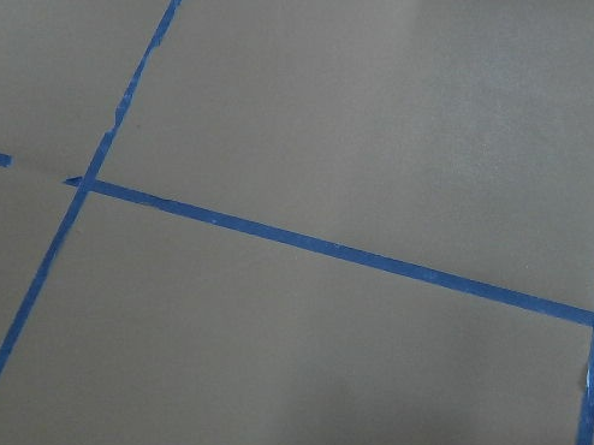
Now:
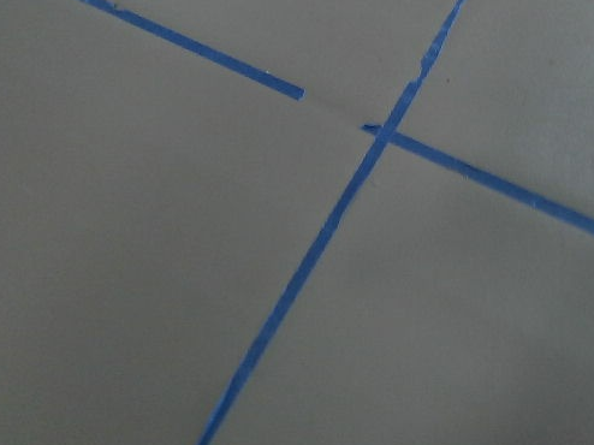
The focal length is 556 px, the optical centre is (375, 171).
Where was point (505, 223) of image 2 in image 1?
[192, 242]
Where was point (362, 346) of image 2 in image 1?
[74, 378]
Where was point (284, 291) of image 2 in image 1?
[1, 344]
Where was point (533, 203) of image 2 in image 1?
[215, 221]
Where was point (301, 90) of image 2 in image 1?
[8, 158]
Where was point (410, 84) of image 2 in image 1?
[106, 135]
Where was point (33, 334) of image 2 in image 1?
out of view
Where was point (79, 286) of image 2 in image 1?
out of view
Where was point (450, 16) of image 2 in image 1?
[138, 68]
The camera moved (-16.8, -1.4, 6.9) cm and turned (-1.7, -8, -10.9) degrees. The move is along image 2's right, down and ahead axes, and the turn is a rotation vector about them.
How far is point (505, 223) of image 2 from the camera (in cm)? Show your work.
Match in image 1: (192, 242)
Lens distortion: small
Corrected for the turn = (192, 242) rotated by (1.7, 8, 10.9) degrees = (267, 196)
Parallax in x = 267 - 505 = -238 px
Pixels from centre = 267 - 375 = -108 px
Depth = (focal length × move right - pixels from centre × move ahead) / parallax = (556 × (-16.8) - (-108) × 6.9) / (-238) = (-9340.8 - (-745.2)) / (-238) = -8595.6 / (-238) = 36.1 cm
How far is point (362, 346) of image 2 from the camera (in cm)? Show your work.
Match in image 1: (74, 378)
Lens distortion: small
Corrected for the turn = (74, 378) rotated by (1.7, 8, 10.9) degrees = (141, 298)
Parallax in x = 141 - 362 = -221 px
Pixels from centre = 141 - 375 = -234 px
Depth = (focal length × move right - pixels from centre × move ahead) / parallax = (556 × (-16.8) - (-234) × 6.9) / (-221) = (-9340.8 - (-1614.6)) / (-221) = -7726.2 / (-221) = 35.0 cm
